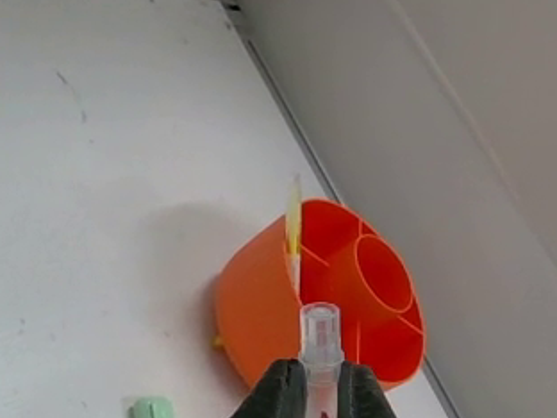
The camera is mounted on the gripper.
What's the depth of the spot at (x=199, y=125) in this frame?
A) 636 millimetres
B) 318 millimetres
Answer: A
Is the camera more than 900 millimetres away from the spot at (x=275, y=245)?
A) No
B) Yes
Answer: A
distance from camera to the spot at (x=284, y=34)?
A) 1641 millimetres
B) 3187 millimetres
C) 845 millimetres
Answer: C
